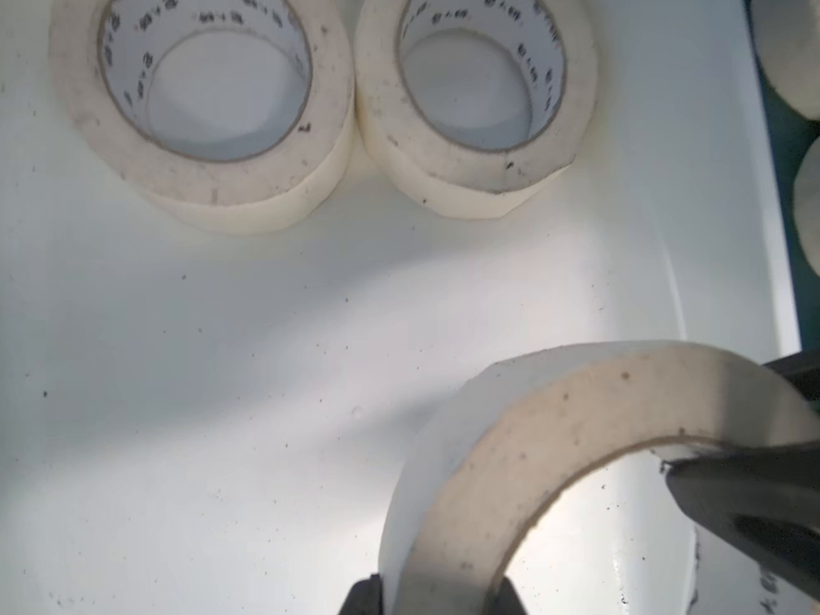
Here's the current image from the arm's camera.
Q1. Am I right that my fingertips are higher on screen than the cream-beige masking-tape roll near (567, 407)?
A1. no

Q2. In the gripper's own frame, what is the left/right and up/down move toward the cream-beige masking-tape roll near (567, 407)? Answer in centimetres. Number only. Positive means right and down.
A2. 2.1, -4.4

